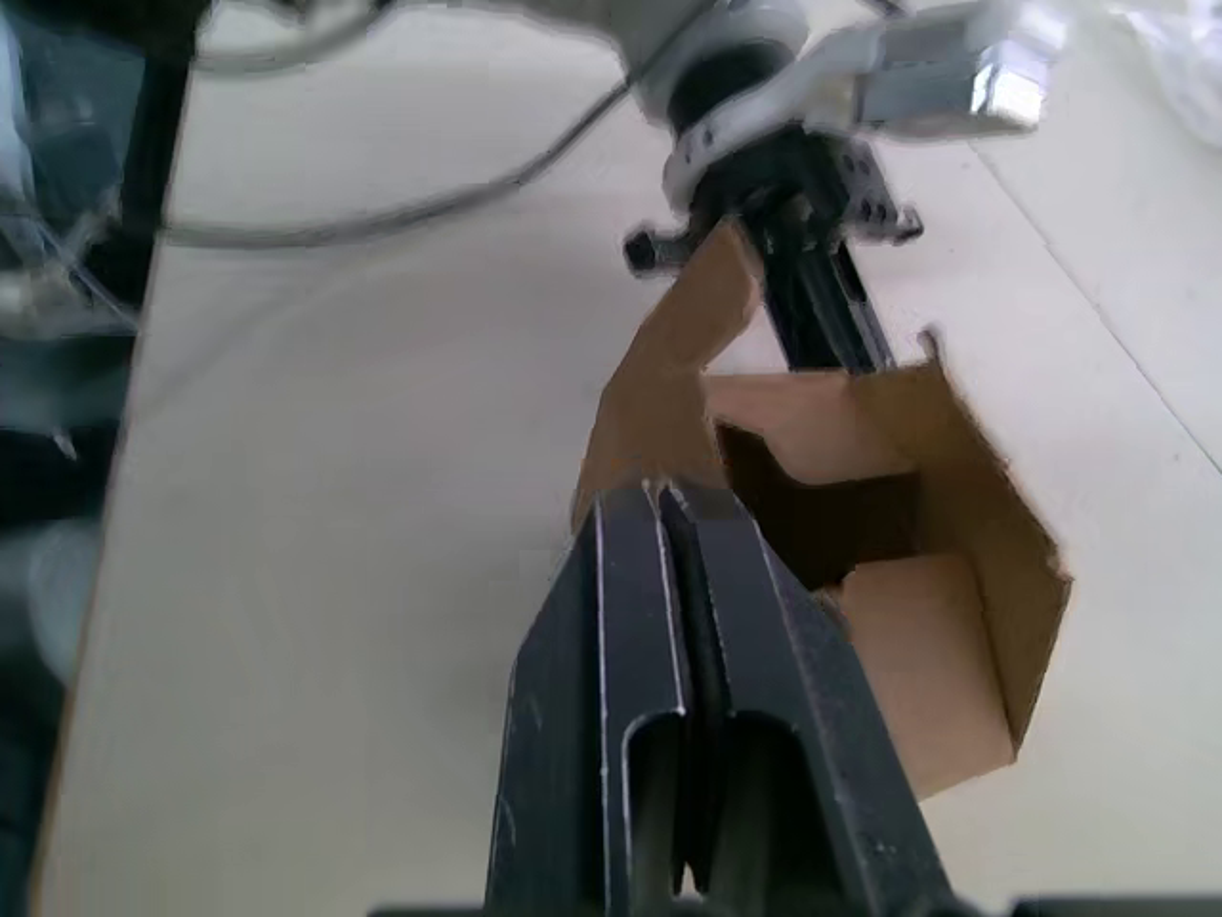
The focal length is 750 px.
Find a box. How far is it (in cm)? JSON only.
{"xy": [871, 482], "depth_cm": 14.5}
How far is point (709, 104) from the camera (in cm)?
22.5
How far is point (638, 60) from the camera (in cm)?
24.0
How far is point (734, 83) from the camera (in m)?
0.222
